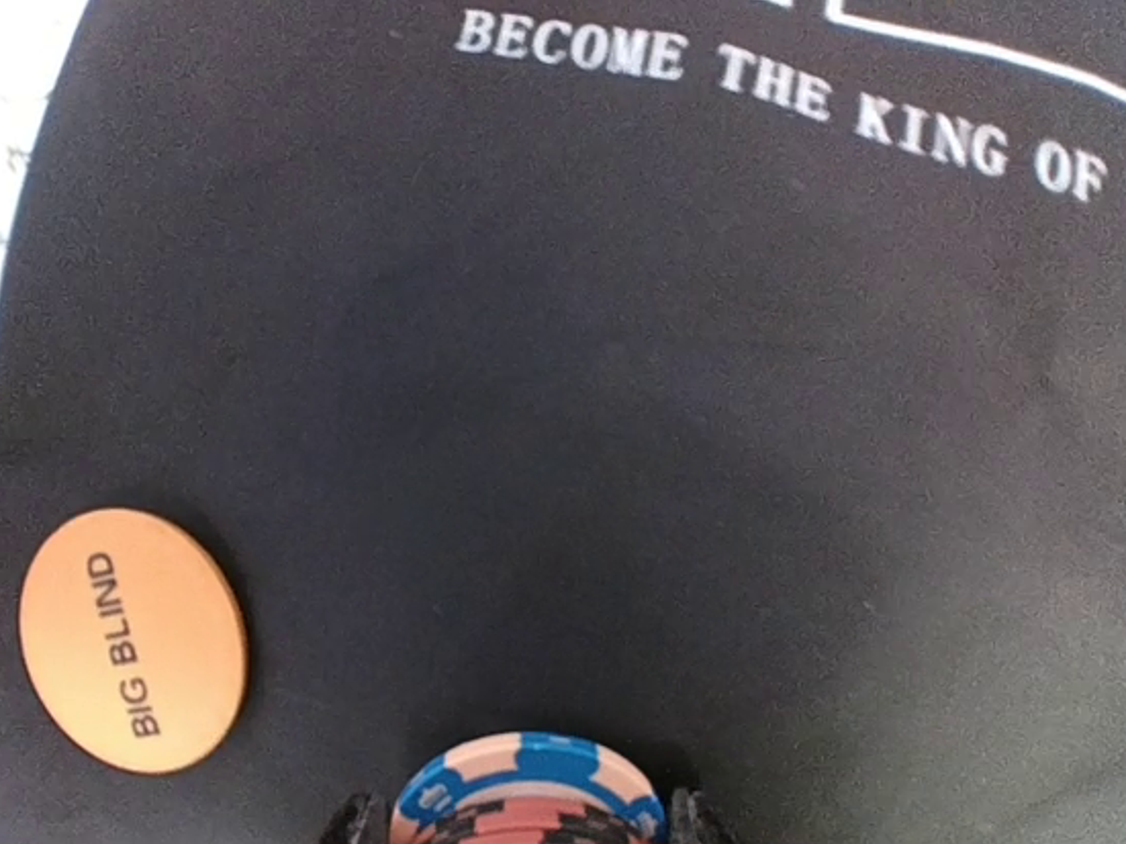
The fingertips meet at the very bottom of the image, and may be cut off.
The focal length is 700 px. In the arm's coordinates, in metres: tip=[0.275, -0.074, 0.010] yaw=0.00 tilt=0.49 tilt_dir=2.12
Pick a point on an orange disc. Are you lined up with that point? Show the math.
Orange disc: at (135, 640)
Where the gripper would land: (529, 829)
Gap right in the image ≈ -0.071 m
Gap up in the image ≈ 0.022 m
Image right, in the arm's axes = (cos(yaw), sin(yaw)) = (cos(0.00), sin(0.00)) = (1.000, 0.000)
Image up, in the arm's axes = (-sin(yaw), cos(yaw)) = (0.000, 1.000)
Move = gap right × image right + gap up × image up = -0.071 × (1.000, 0.000) + 0.022 × (0.000, 1.000) = (-0.071, 0.022) m
Target = tip + move = (0.275, -0.074) + (-0.071, 0.022) = (0.204, -0.052) m
Length of the move = √((-0.071)² + 0.022²) = 0.074 m
Lined up (within 0.02 m)? 0.074 ≥ 0.02, so no
